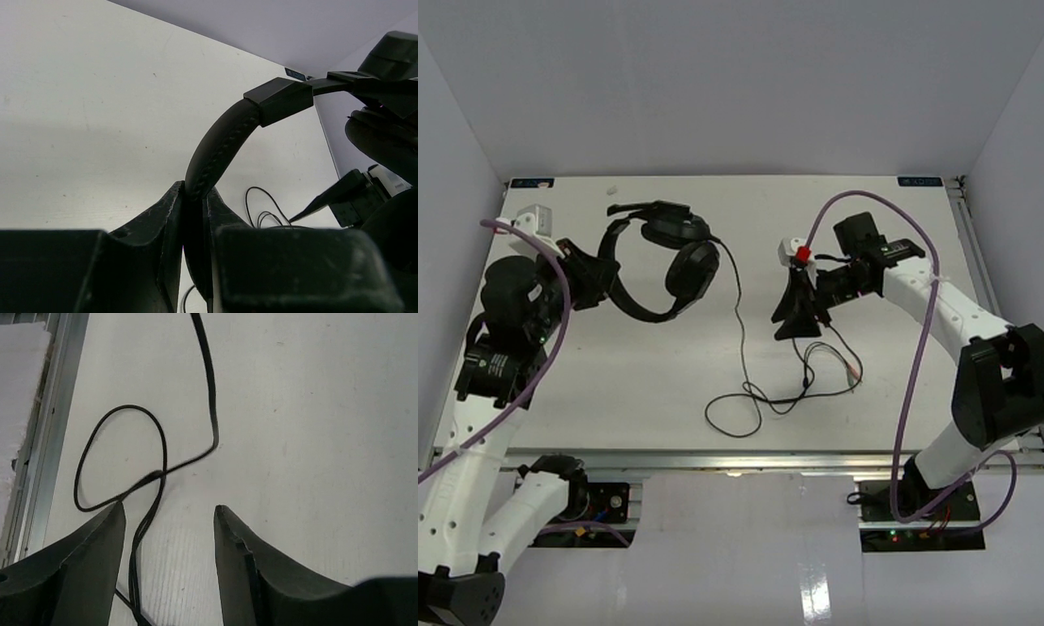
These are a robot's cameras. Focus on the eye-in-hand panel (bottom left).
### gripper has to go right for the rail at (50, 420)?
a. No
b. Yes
a. No

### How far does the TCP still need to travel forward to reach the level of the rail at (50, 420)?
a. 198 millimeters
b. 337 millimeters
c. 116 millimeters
a. 198 millimeters

